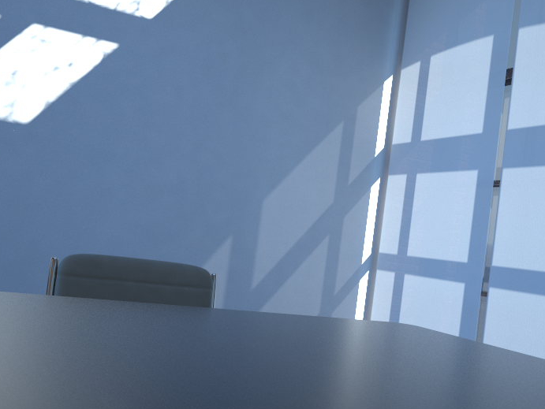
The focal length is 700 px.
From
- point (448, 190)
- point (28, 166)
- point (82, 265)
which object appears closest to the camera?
point (82, 265)

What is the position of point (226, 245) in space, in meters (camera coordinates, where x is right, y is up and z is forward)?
(-0.33, -0.30, 5.08)

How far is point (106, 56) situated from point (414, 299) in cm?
272

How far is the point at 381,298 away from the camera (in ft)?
17.7

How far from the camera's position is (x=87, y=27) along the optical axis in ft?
15.3

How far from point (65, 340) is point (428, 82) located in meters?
4.41

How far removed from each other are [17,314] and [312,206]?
3.96 m

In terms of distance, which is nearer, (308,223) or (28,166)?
(28,166)

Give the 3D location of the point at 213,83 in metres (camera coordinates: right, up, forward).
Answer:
(-0.42, 0.87, 5.03)

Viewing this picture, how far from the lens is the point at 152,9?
485cm

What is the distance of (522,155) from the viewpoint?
4.24 meters

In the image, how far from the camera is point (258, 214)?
518 centimetres

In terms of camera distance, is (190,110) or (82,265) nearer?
(82,265)

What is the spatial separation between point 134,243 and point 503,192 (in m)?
2.46

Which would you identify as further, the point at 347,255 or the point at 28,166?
the point at 347,255

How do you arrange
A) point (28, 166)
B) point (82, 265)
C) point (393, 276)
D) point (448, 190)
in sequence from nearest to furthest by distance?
point (82, 265), point (28, 166), point (448, 190), point (393, 276)

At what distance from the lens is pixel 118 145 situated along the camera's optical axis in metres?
4.75

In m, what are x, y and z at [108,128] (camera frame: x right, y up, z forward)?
(-1.09, 0.51, 4.72)

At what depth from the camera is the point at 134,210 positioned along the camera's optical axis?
4800 millimetres

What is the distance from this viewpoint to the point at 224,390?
1001 mm

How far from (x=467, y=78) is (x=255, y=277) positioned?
2.08m

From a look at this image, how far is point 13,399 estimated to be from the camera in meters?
0.82

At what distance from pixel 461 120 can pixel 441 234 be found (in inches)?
31.8
